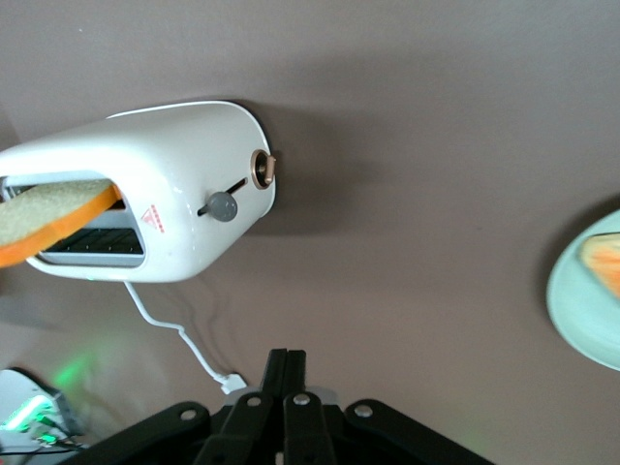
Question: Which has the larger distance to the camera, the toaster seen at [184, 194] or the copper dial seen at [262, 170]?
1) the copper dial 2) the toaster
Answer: 1)

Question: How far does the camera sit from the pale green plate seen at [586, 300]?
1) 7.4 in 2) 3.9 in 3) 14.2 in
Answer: 3)

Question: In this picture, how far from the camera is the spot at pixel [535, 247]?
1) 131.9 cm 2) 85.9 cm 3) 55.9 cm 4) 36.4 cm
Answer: 4)

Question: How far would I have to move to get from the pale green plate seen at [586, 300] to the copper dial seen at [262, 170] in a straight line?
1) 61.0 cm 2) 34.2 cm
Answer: 2)

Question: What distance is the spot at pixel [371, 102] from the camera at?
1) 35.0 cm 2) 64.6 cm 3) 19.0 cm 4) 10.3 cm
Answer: 1)

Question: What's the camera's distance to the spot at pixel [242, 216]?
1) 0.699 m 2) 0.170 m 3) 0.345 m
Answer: 3)

